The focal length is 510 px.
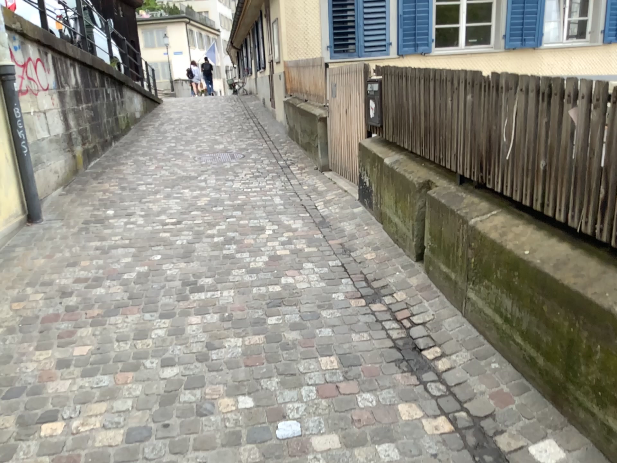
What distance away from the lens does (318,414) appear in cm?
213

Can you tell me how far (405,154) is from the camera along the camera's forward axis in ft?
12.7

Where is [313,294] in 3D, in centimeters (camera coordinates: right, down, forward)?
(6, 39, 319)

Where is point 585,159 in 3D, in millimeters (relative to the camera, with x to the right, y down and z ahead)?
(1083, -278, 1949)

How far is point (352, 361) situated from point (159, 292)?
1424 mm

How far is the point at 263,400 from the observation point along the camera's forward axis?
7.29 feet

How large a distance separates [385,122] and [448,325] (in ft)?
6.60

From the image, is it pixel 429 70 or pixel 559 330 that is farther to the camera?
pixel 429 70

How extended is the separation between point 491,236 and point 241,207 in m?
2.99

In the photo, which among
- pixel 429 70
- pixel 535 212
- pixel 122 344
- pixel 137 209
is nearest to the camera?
pixel 535 212

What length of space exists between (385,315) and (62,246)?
270cm

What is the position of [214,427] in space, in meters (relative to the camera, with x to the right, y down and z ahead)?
(-0.36, 0.79, 2.07)

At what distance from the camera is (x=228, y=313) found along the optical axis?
9.76 ft

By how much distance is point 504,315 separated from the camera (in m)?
2.34

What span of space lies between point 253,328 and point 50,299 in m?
1.36

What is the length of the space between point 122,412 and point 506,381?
1.67 meters

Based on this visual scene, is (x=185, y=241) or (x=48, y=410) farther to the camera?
(x=185, y=241)

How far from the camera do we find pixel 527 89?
222 cm

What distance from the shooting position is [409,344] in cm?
260

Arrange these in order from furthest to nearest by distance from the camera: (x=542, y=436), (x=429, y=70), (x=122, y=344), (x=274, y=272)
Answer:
(x=274, y=272)
(x=429, y=70)
(x=122, y=344)
(x=542, y=436)

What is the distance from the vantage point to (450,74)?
114 inches

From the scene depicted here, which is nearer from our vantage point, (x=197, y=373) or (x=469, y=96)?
(x=197, y=373)

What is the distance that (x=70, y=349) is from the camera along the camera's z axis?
2641 mm
